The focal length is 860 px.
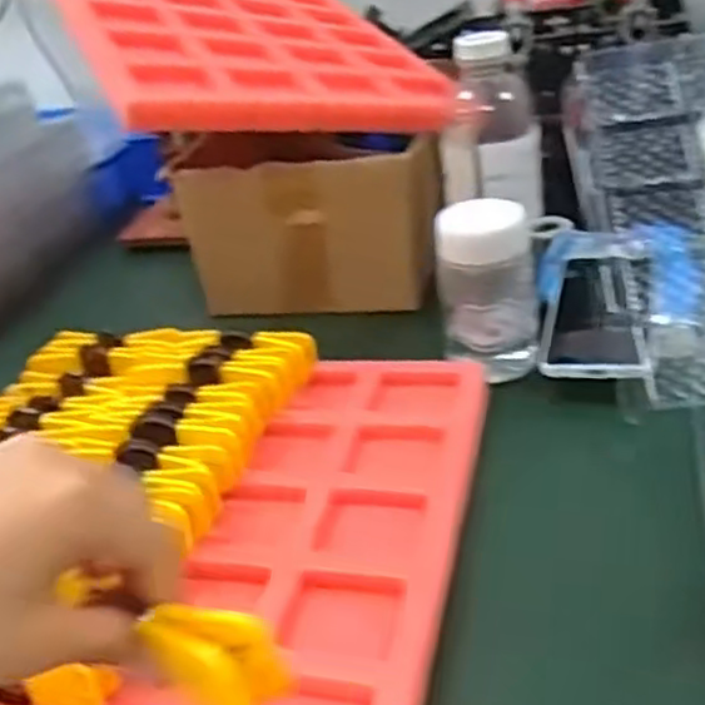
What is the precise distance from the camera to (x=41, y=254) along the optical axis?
3.150 ft

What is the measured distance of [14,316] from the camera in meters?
0.918

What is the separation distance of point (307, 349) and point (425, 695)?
289 millimetres

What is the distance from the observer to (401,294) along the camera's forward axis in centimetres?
78.4

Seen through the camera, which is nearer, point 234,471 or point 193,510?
point 193,510

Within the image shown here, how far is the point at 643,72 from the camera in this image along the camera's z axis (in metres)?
0.679

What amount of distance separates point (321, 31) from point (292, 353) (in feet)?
1.307

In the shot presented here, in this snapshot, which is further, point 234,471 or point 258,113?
point 258,113

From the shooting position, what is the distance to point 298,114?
685 millimetres

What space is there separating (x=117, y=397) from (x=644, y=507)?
36.6cm

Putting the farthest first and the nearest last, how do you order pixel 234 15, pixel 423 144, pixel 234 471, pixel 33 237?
pixel 33 237
pixel 234 15
pixel 423 144
pixel 234 471

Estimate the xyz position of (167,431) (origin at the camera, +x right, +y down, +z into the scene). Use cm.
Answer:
(-12.2, 5.2, 56.6)

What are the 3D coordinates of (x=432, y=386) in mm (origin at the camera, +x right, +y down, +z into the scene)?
(60, 25, 638)

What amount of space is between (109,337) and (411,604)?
35.8cm

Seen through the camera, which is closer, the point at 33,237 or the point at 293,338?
the point at 293,338

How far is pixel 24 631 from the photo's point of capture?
254 millimetres

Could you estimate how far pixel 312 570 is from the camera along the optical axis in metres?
0.491

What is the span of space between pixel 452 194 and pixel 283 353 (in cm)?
20.1

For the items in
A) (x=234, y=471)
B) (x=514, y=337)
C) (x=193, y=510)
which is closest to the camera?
(x=193, y=510)

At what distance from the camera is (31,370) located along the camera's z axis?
67.6 cm

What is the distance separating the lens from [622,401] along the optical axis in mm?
554

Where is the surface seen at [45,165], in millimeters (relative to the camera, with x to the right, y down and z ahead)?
(-346, -211, 966)

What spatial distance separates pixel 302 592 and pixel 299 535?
4.7 centimetres
